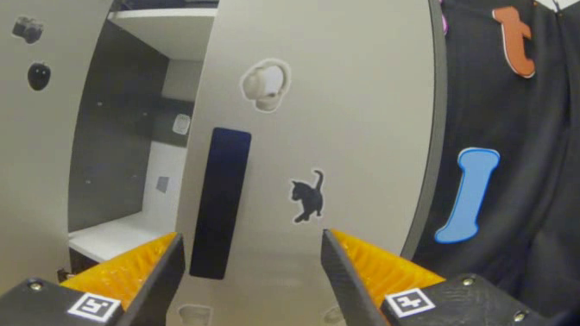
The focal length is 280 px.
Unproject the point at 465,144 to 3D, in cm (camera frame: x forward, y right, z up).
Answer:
(62.1, 46.0, 3.4)

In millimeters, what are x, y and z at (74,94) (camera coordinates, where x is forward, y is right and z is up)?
(307, -316, 104)

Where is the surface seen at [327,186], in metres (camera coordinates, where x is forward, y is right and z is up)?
(0.226, 0.031, -0.022)

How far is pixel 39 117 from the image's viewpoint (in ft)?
0.822

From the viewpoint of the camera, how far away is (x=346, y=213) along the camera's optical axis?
23.4 cm

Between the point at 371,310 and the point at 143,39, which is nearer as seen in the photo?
the point at 371,310

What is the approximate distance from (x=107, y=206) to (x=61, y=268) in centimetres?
18.8

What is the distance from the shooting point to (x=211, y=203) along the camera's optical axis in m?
0.203

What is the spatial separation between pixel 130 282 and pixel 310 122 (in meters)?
0.174

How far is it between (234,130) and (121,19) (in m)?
0.347

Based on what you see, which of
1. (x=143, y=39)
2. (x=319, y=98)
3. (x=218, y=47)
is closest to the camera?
(x=218, y=47)

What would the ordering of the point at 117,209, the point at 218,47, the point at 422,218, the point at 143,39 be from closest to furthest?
the point at 218,47 < the point at 422,218 < the point at 143,39 < the point at 117,209

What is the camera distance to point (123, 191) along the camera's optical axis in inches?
20.75

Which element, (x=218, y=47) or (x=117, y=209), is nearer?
(x=218, y=47)

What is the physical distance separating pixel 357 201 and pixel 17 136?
39.6cm

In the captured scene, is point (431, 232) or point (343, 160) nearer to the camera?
point (343, 160)

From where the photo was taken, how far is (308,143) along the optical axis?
21.7cm

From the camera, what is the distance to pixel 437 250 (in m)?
0.668

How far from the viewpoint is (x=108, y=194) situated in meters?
0.476

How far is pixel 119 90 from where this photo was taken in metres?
0.423

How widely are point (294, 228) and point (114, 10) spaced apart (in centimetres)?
45.5

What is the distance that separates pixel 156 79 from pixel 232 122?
1.467 feet

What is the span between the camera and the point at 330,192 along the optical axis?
0.745 feet
